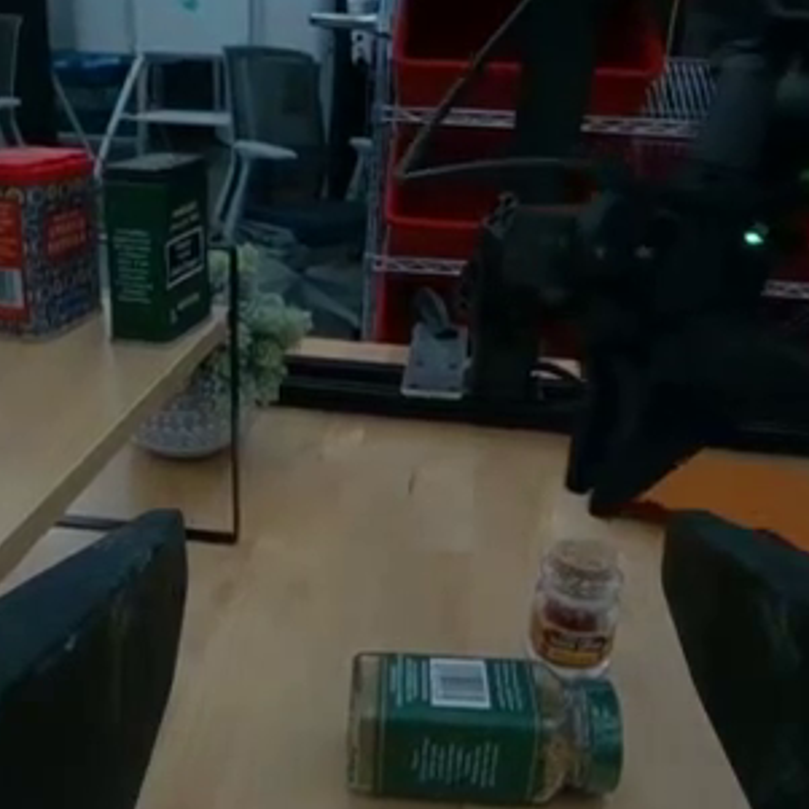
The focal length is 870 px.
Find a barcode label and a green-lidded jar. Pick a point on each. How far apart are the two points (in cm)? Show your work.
Barcode label: pixel (455, 673), depth: about 35.6 cm
Green-lidded jar: pixel (479, 729), depth: about 33.3 cm
Difference across the image: about 1.6 cm
Depth difference = 35.6 - 33.3 = 2.3 cm
Total distance = sqrt(difference across the image^2 + depth difference^2) = sqrt(1.6^2 + 2.3^2) = 2.8 cm
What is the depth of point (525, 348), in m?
0.69
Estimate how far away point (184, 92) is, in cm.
516.1
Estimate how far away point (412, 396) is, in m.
0.71
